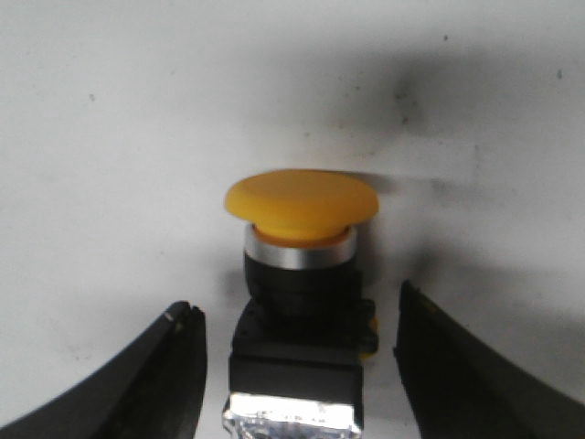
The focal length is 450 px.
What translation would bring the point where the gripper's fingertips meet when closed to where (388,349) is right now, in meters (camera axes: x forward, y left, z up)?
(0.024, -0.028, -0.012)

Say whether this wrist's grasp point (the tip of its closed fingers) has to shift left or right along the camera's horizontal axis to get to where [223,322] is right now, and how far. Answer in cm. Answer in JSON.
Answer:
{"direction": "left", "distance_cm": 2.4}

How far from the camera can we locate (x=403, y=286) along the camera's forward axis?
0.130 metres

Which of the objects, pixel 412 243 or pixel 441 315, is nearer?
pixel 441 315

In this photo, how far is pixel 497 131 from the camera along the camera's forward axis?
0.122 m

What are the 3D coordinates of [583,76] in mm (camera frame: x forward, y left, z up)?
(116, -75, 34)

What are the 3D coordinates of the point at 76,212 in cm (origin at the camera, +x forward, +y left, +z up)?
(14.4, 6.8, -0.1)

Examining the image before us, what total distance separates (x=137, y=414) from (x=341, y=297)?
5.4 centimetres

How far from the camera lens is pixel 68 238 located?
0.146m

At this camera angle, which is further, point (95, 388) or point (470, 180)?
point (470, 180)

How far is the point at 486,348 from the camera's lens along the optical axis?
8.5 cm

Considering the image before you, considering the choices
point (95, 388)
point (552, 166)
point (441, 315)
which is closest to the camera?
point (95, 388)

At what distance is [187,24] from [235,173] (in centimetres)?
4.3

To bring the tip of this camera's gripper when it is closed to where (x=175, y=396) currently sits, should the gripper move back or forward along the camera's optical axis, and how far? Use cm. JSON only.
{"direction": "back", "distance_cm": 2.3}

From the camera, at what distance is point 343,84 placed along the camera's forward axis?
0.409 ft

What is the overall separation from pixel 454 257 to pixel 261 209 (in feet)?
0.203

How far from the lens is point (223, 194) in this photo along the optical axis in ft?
0.447

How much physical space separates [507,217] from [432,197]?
0.021 meters

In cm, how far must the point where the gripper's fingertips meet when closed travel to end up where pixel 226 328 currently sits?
3.8

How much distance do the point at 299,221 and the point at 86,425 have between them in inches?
2.21

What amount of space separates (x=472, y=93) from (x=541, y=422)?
85mm

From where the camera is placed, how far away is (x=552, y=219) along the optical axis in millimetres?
125

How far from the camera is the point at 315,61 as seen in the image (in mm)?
124

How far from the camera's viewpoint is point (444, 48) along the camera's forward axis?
11.9 cm

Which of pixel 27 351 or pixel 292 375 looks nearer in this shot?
pixel 292 375

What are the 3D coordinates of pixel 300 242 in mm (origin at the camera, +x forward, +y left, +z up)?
(104, -2, -8)

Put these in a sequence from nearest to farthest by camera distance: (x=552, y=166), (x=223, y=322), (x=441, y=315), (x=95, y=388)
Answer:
(x=95, y=388) < (x=441, y=315) < (x=552, y=166) < (x=223, y=322)
